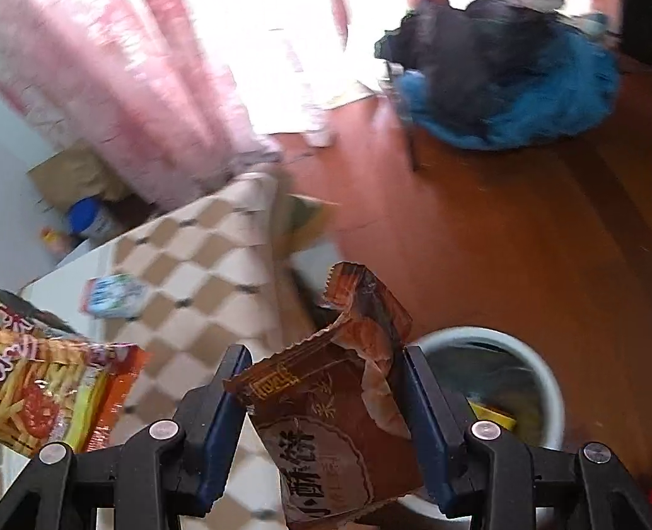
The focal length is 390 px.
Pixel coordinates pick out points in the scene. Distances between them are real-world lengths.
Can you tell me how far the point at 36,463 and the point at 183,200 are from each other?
109.7 cm

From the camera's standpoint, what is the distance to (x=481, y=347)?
0.476 metres

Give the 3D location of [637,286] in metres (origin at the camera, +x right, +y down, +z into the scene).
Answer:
(0.675, 0.052, 0.642)

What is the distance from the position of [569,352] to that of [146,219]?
1.249 meters

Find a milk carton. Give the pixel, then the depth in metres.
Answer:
(115, 294), 0.428 metres

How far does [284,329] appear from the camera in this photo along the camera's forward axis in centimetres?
43.6

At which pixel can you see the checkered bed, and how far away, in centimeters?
[200,305], 42.1 centimeters

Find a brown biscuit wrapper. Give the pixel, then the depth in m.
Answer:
(333, 413), 0.103 m

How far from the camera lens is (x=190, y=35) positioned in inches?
29.17

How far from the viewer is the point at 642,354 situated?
0.582 m

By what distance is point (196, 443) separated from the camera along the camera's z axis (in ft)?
0.247

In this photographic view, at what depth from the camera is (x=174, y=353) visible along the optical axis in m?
0.401

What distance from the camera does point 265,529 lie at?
28.5cm

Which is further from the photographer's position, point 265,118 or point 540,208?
point 265,118

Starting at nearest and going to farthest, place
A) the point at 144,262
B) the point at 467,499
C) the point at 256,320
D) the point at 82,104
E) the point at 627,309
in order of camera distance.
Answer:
1. the point at 467,499
2. the point at 256,320
3. the point at 144,262
4. the point at 627,309
5. the point at 82,104

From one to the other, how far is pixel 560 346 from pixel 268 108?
0.933m

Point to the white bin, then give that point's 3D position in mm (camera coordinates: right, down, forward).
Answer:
[523,362], at (255, 127, 446)

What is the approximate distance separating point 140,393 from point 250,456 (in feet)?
0.527

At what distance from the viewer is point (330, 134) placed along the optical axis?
3.605 feet

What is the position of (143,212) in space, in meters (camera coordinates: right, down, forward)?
(-0.616, -0.173, 1.205)

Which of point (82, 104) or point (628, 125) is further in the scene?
point (628, 125)
